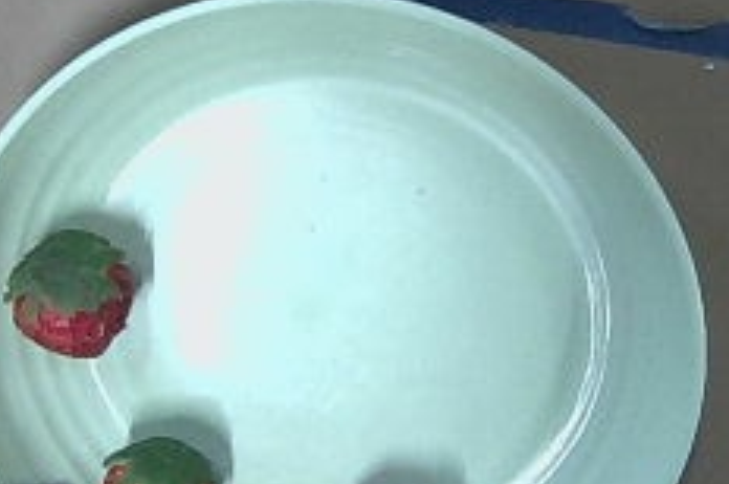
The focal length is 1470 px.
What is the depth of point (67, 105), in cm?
35.7
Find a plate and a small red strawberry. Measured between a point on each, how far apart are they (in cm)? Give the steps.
Plate: at (410, 259), depth ≈ 38.3 cm
Small red strawberry: at (67, 297), depth ≈ 36.7 cm
Offset in the image plane ≈ 8.6 cm
Depth offset = 38.3 − 36.7 = 1.6 cm
Straight-line distance = √(offset in the image plane² + depth offset²) = √(8.6² + 1.6²) = 8.7 cm
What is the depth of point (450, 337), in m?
0.391
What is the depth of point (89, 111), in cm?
36.0
